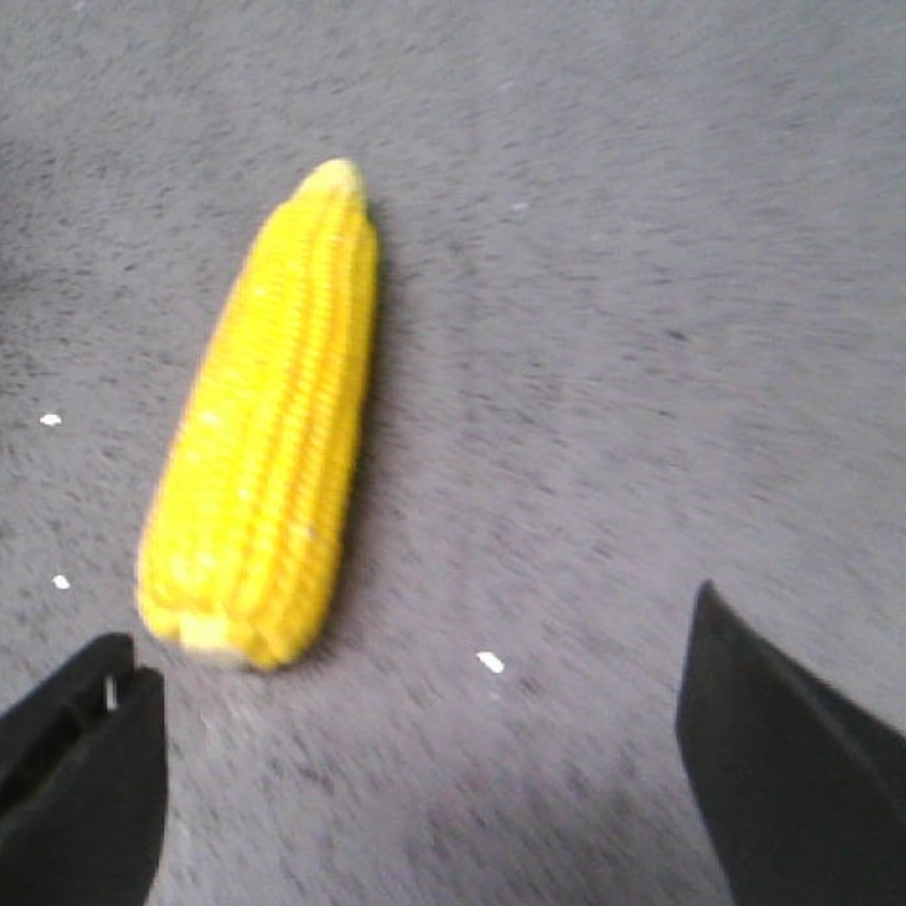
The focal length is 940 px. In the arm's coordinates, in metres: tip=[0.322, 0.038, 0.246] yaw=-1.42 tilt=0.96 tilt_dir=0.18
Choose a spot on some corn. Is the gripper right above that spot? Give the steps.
Corn: pixel (243, 526)
Going straight down, the gripper lands at: (450, 893)
Error right in the picture ≈ -0.048 m
Error up in the picture ≈ 0.077 m
Picture right, in the arm's axes = (cos(yaw), sin(yaw)) = (cos(-1.42), sin(-1.42)) = (0.150, -0.989)
Picture up, in the arm's axes = (-sin(yaw), cos(yaw)) = (0.989, 0.150)
Move = error right * picture right + error up * picture up = -0.048 * (0.150, -0.989) + 0.077 * (0.989, 0.150) = (0.069, 0.059) m
Goal = tip + move = (0.322, 0.038) + (0.069, 0.059) = (0.391, 0.097) m
Distance to move = sqrt(0.069^2 + 0.059^2) = 0.091 m
Lined up (within 0.02 m)? 0.091 >= 0.02, so no
